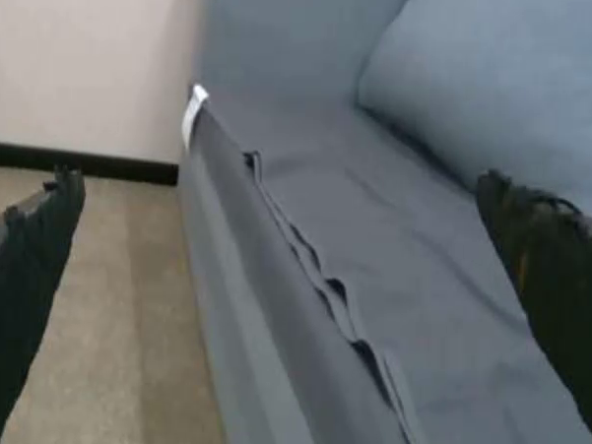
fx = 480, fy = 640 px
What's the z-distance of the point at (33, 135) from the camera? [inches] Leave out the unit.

44.9

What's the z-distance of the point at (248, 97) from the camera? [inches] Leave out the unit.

37.6

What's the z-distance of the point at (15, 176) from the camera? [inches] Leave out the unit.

43.5

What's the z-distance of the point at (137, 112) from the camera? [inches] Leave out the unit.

47.9

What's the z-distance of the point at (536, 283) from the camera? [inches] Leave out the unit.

4.4

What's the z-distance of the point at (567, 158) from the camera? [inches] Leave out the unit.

27.4

